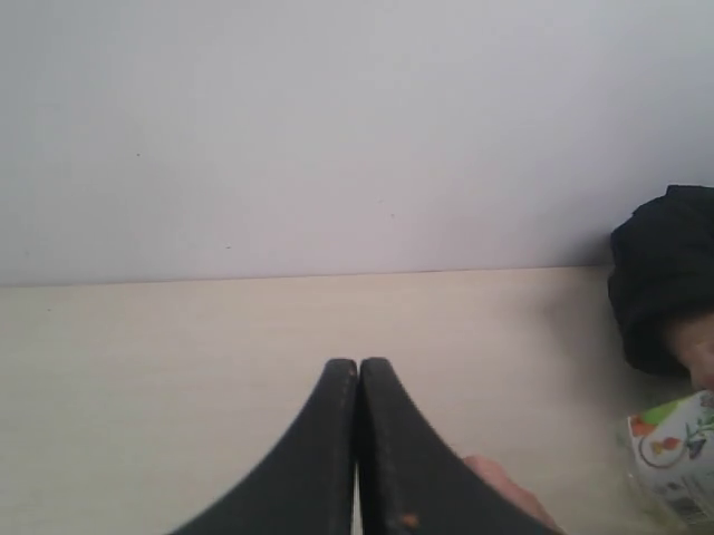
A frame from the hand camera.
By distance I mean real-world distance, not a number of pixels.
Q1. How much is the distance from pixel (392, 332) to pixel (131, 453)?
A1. 11 inches

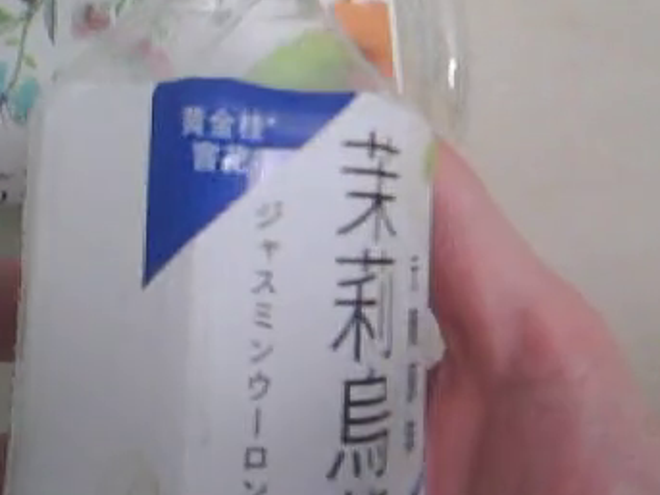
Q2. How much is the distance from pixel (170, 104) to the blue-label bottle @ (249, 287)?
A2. 1 inch

